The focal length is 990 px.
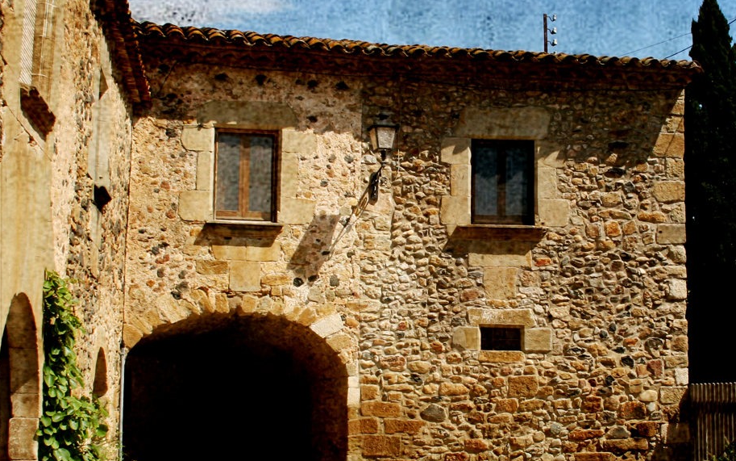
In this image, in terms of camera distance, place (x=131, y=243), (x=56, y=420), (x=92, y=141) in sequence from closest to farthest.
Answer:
(x=56, y=420)
(x=92, y=141)
(x=131, y=243)

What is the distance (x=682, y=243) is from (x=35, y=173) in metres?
8.63

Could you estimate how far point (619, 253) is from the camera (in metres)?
12.8

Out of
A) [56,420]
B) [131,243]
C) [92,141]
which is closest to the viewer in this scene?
[56,420]

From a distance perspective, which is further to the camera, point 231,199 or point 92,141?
point 231,199

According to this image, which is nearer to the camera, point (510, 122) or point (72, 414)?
point (72, 414)

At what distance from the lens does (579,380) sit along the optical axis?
12524 mm

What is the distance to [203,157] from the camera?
1233 centimetres

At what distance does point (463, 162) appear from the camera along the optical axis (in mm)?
12736

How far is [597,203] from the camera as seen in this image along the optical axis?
12.8 metres

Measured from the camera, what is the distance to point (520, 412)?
488 inches

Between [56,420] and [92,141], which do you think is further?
[92,141]

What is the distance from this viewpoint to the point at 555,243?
1273 cm

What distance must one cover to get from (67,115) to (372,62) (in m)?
5.10

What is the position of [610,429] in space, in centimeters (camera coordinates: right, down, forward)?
(313, 256, 1246)

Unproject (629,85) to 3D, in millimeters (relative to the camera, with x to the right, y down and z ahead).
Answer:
(3487, -1934, 12979)

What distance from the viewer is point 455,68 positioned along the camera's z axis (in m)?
12.7

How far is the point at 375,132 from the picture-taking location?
1258 cm

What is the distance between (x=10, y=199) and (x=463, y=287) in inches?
272

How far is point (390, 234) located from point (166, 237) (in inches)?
106

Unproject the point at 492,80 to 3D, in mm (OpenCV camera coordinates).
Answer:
(1630, -1939, 12829)

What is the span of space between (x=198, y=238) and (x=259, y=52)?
2363mm

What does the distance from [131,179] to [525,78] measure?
16.6 feet
